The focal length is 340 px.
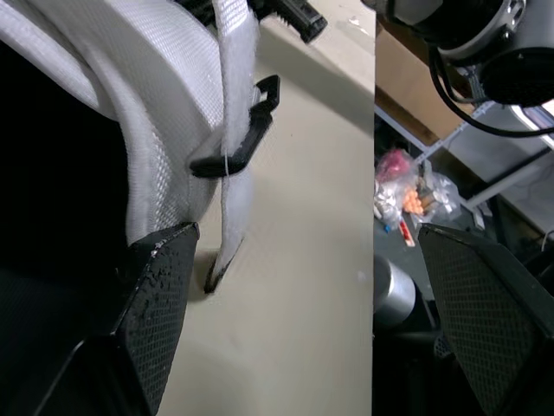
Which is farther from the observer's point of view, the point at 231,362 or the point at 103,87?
the point at 231,362

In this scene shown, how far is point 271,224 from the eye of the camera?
17.7 cm

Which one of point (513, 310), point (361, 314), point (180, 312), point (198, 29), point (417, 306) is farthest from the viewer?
point (417, 306)

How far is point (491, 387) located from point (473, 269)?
0.024 m

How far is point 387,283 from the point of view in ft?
1.090

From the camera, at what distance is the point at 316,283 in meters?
0.173

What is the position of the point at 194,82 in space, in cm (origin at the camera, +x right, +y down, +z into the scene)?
(-2.6, -3.9, 10.3)

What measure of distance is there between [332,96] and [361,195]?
0.101 metres

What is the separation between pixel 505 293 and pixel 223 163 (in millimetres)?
73

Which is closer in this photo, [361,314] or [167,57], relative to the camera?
[167,57]

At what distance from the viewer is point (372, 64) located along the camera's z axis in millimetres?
381

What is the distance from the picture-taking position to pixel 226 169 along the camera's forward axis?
96 mm

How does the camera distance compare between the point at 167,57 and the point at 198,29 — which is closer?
the point at 167,57

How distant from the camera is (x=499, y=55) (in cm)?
24.5

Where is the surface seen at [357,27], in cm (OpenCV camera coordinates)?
(9.8, -22.6, 42.0)

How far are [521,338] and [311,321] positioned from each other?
107 mm

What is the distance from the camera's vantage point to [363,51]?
38.6cm

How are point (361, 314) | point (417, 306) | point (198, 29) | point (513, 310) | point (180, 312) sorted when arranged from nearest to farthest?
point (513, 310) → point (180, 312) → point (198, 29) → point (361, 314) → point (417, 306)

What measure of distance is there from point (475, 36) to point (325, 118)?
0.120m

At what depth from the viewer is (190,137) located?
0.102 meters

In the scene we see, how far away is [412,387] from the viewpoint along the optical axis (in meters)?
0.253

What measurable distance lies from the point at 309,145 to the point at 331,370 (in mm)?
140

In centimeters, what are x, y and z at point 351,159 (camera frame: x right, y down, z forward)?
(5.4, -3.8, 25.3)
